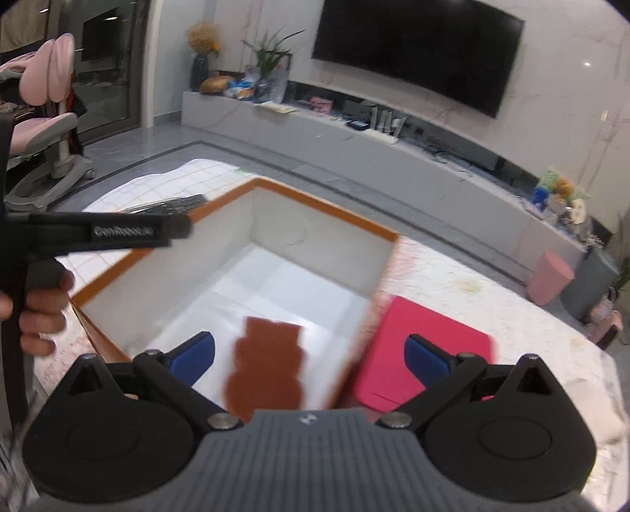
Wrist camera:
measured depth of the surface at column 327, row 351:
33.2 cm
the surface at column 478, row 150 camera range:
147.3 cm
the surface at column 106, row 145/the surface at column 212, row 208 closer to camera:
the surface at column 212, row 208
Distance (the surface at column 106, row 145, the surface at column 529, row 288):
284.7 cm
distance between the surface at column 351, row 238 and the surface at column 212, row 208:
17.3 cm
